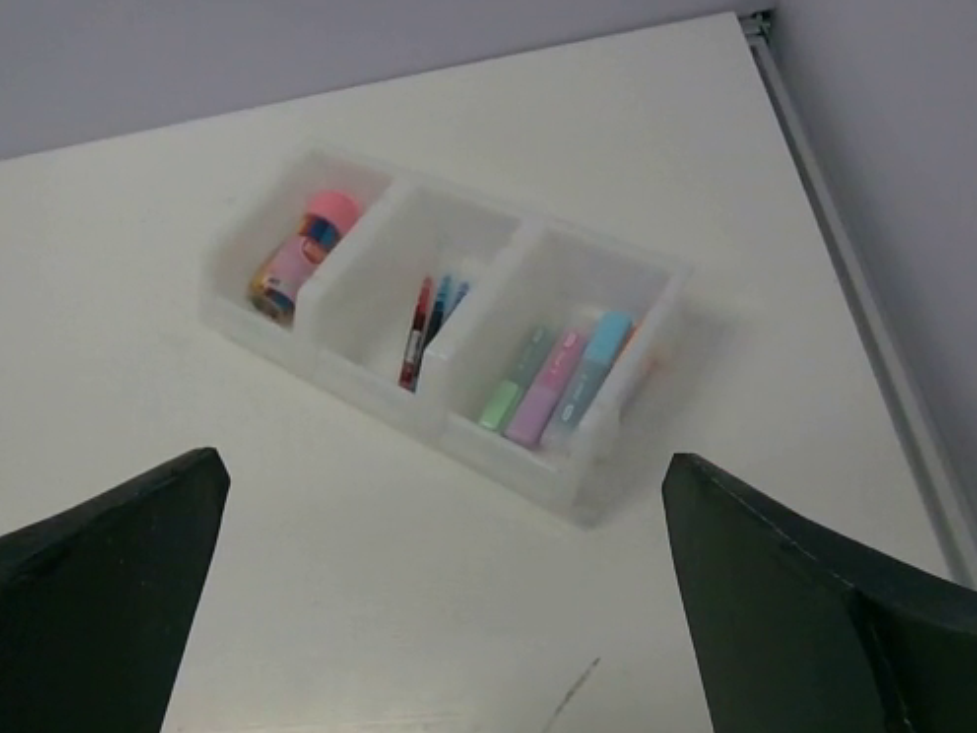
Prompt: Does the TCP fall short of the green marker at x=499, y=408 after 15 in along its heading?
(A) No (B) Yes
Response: (A)

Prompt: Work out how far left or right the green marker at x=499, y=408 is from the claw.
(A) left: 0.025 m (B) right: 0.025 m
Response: (B)

